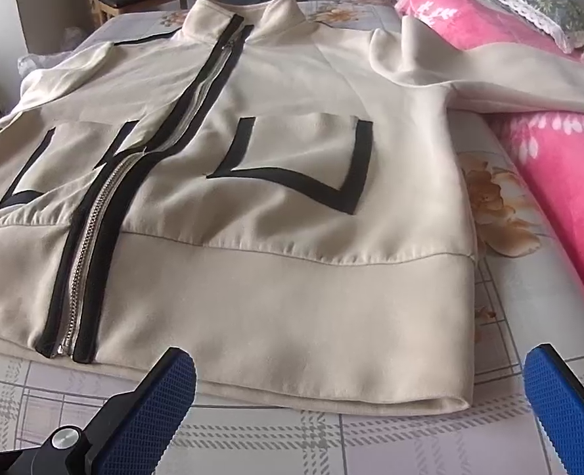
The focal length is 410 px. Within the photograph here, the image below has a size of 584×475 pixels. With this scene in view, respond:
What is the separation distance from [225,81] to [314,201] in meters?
0.232

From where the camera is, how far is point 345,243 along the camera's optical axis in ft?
0.845

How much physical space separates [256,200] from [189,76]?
0.262 m

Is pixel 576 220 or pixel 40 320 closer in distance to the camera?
pixel 40 320

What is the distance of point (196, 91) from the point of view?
416 mm

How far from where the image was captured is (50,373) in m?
0.212

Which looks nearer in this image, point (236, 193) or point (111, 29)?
point (236, 193)

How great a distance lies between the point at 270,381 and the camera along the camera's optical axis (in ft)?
0.661

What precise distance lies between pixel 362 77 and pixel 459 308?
309 mm

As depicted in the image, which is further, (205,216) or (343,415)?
(205,216)

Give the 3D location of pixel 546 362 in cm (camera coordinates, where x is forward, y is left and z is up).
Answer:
(8.6, -6.5, -3.3)

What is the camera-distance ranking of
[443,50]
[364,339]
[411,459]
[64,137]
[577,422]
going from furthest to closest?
[443,50]
[64,137]
[364,339]
[411,459]
[577,422]

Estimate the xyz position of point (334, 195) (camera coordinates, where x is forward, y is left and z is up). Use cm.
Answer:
(28.7, -3.0, 3.0)

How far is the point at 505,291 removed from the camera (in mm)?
217

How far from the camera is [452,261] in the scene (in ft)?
0.698

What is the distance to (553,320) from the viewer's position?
197 millimetres

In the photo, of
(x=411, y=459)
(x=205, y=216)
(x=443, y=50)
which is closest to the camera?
(x=411, y=459)

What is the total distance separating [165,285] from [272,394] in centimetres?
9.4

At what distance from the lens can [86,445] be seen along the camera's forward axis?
69 mm

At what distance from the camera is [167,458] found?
0.182 m

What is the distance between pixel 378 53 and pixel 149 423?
18.63 inches

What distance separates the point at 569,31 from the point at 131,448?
0.737m

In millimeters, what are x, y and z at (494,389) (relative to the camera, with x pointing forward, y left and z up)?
(183, -104, -81)
